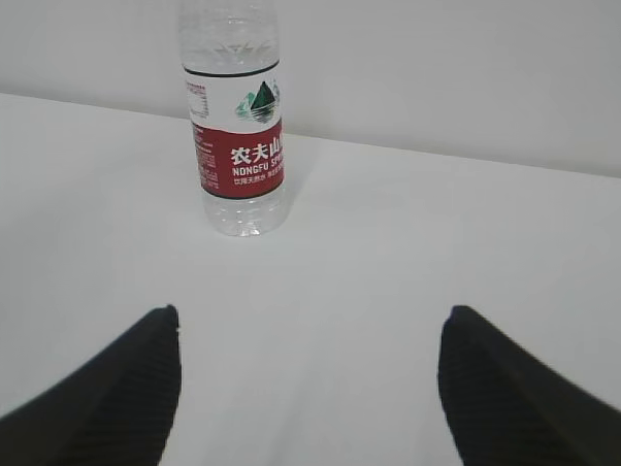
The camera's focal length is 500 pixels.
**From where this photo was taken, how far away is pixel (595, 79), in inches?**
roughly 16 in

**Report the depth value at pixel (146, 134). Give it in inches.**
roughly 21 in

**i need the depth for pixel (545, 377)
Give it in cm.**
roughly 9 cm

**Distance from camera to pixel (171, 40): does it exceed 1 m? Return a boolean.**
false

